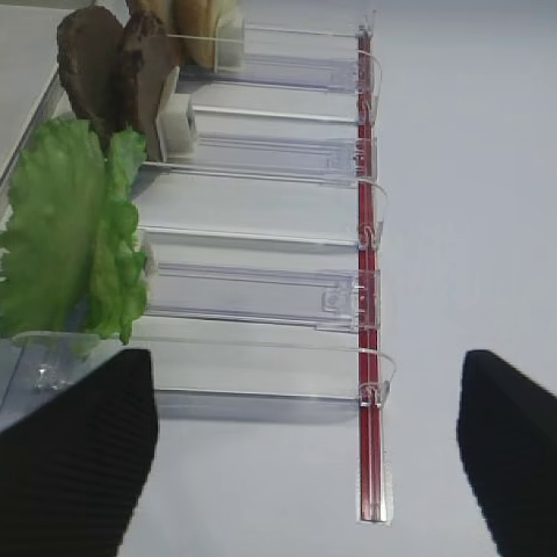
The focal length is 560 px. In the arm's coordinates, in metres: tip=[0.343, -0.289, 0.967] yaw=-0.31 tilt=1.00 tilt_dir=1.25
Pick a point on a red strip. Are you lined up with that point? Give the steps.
Red strip: pixel (370, 349)
Spot straight below the gripper: (302, 530)
Offset right in the image ≈ 0.036 m
Offset up in the image ≈ 0.090 m
Image right, in the arm's axes = (cos(yaw), sin(yaw)) = (cos(-0.31), sin(-0.31)) = (0.952, -0.305)
Image up, in the arm's axes = (-sin(yaw), cos(yaw)) = (0.305, 0.952)
Move = offset right × image right + offset up × image up = 0.036 × (0.952, -0.305) + 0.090 × (0.305, 0.952) = (0.062, 0.075) m
Target = tip + move = (0.343, -0.289) + (0.062, 0.075) = (0.405, -0.214) m
Length of the move = √(0.062² + 0.075²) = 0.097 m
Lined up (within 0.02 m)? 0.097 ≥ 0.02, so no
